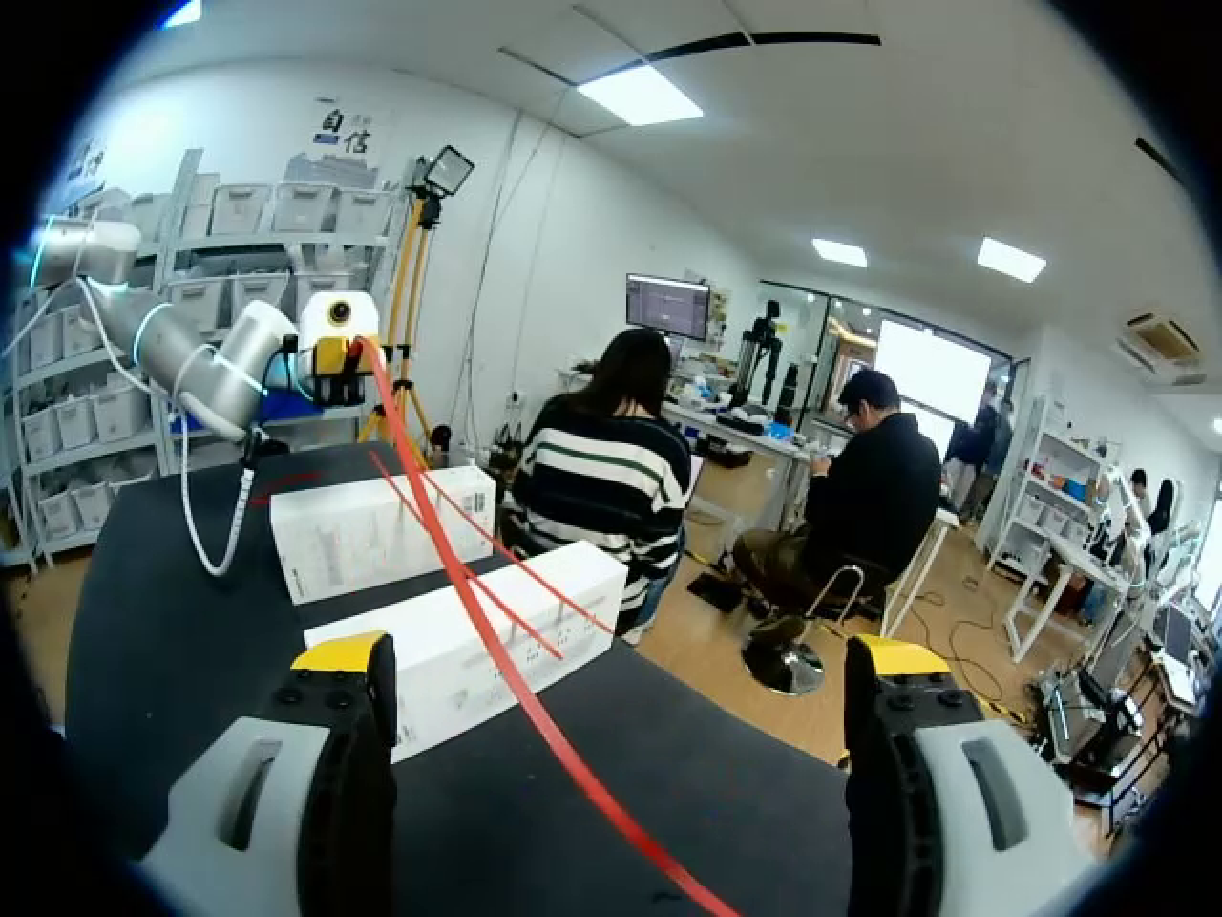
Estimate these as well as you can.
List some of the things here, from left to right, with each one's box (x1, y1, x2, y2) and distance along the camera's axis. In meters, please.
1. white cardboard box: [271, 466, 495, 604]; 0.339 m
2. white cardboard box: [304, 543, 626, 762]; 0.235 m
3. yellow tripod: [359, 195, 439, 466]; 1.812 m
4. computer monitor: [626, 275, 710, 342]; 2.375 m
5. white desk: [663, 403, 808, 546]; 1.674 m
6. black stool: [741, 558, 890, 695]; 1.427 m
7. white projection screen: [874, 321, 991, 424]; 1.411 m

